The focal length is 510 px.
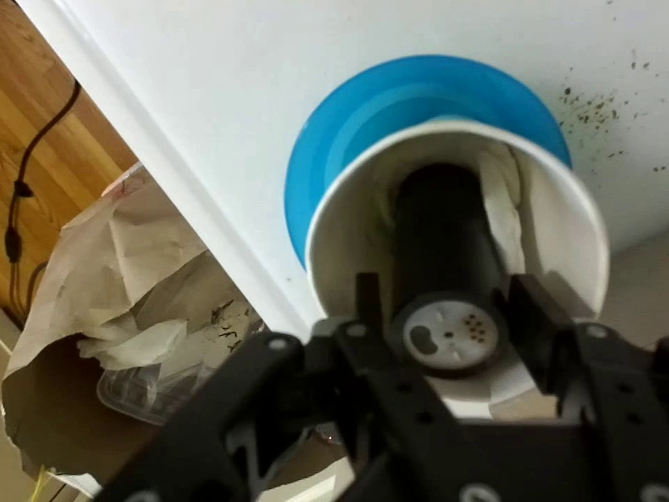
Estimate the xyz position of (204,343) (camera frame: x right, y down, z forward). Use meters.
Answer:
(-0.141, 0.101, 0.561)

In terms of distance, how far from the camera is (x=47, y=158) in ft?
4.470

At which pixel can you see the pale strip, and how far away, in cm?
(502, 210), 18.8 cm

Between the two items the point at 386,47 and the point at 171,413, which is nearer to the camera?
the point at 386,47

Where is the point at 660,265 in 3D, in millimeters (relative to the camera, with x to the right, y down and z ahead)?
(147, 7, 226)

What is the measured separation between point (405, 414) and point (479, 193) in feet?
0.417

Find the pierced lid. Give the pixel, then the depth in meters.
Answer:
(452, 335), 0.151 meters

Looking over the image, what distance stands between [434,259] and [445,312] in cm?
2.0

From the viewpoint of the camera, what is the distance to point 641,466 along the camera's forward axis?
2.87 inches

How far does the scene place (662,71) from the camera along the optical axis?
0.742 ft

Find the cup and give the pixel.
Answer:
(557,216)

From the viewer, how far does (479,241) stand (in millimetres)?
172

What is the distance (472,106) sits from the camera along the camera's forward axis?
211 millimetres

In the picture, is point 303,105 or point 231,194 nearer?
point 303,105

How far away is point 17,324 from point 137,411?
49.65 inches

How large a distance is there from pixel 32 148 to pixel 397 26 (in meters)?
1.396

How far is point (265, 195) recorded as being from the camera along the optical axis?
273 millimetres

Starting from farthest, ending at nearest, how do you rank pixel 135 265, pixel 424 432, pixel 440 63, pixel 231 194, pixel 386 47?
pixel 135 265, pixel 231 194, pixel 386 47, pixel 440 63, pixel 424 432

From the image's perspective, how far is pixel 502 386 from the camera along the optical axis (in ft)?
0.516

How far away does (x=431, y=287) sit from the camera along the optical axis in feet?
0.489
